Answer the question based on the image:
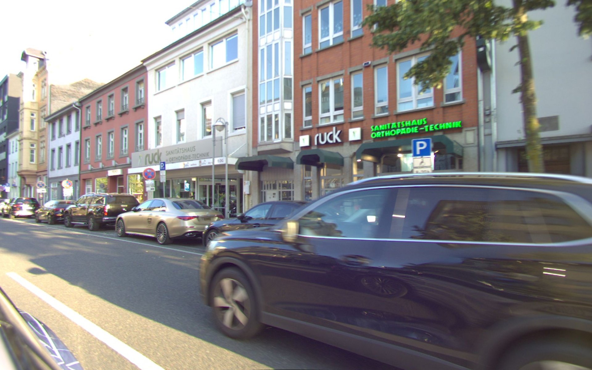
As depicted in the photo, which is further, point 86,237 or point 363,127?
point 86,237

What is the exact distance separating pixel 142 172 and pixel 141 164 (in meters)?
0.51

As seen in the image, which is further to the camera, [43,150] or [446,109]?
[43,150]

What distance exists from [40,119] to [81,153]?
14.1 metres

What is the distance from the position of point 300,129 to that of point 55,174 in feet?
104

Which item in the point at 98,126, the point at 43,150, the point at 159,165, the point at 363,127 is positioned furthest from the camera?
the point at 43,150

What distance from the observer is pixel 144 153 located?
1746cm

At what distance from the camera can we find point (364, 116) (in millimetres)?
10459

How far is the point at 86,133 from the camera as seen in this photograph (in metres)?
26.6

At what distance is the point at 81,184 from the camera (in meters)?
26.8

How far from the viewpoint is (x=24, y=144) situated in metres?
35.1

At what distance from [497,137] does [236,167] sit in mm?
9775

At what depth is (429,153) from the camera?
23.8 ft

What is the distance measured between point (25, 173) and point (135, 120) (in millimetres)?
24174

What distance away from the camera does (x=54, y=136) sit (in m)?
32.6

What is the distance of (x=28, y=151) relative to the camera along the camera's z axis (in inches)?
1386

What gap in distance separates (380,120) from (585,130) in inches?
196

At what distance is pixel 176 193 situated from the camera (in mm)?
17702

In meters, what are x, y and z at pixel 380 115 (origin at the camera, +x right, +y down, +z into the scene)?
(2.90, -2.16, 10.06)

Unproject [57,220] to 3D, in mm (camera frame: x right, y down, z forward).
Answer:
(-13621, 2056, 17892)

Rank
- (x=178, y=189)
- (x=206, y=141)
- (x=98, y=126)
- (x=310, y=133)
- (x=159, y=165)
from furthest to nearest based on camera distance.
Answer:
(x=98, y=126) > (x=178, y=189) > (x=159, y=165) > (x=206, y=141) > (x=310, y=133)

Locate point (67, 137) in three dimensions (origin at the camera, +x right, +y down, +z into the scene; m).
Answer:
(-21.64, -4.39, 29.66)
